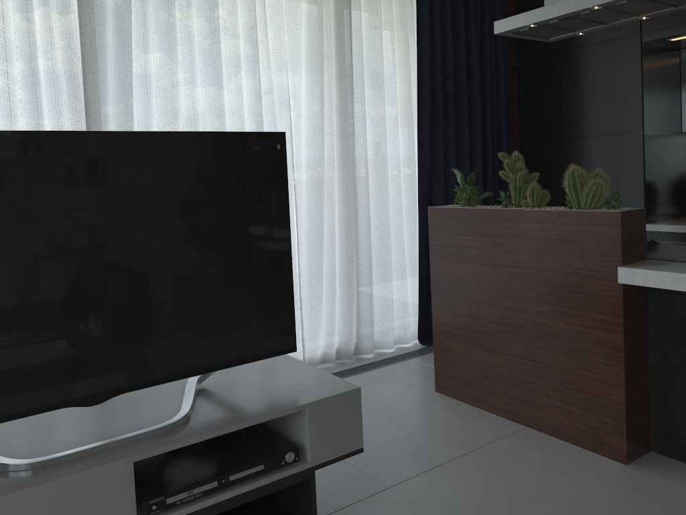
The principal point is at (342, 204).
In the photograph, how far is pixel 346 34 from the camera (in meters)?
3.58

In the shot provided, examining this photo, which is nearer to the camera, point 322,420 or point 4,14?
point 322,420

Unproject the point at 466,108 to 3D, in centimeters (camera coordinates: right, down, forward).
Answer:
(86, -66, 410)

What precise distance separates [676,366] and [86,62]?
2820 millimetres

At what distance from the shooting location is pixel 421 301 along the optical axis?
3.94 meters

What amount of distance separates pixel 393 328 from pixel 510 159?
158cm

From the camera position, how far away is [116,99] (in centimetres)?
286

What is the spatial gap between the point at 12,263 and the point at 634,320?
2.11 m

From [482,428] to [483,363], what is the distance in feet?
0.98

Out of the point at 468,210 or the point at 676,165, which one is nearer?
the point at 468,210

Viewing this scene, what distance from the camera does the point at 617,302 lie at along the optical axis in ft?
7.31

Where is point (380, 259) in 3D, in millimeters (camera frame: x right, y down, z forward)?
(239, 355, 3806)

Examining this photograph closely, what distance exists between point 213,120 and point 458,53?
1.88 meters

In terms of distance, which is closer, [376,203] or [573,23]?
[573,23]

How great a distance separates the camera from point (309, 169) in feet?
11.5

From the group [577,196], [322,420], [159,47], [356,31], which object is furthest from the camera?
[356,31]

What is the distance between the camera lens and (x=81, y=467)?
136 centimetres

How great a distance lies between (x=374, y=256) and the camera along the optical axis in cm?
381

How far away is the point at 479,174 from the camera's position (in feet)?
13.7

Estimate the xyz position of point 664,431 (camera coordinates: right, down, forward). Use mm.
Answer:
(1244, 878, 2292)

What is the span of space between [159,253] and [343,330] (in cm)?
217

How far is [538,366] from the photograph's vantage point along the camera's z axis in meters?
2.54

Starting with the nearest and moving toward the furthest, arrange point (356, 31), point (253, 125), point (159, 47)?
point (159, 47) → point (253, 125) → point (356, 31)
